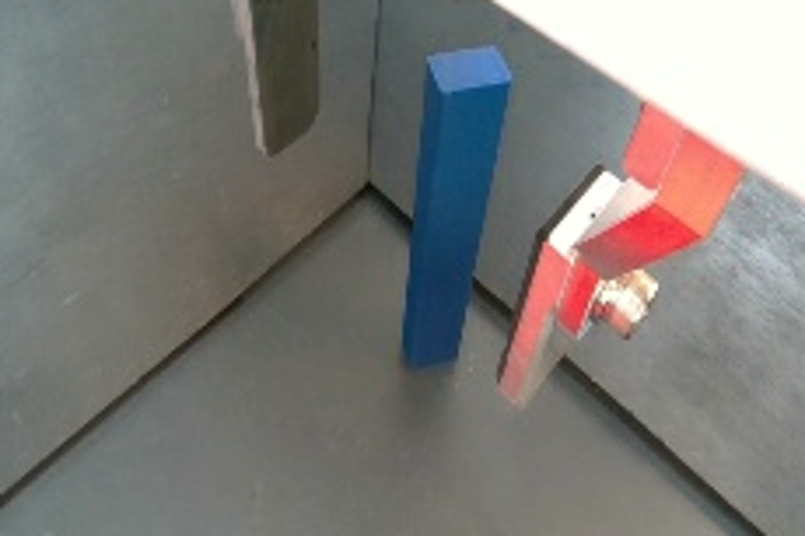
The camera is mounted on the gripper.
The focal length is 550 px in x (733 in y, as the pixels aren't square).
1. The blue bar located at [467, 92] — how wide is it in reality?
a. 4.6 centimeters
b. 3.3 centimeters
b
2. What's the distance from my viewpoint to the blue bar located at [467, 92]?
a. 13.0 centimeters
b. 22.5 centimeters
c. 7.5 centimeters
b
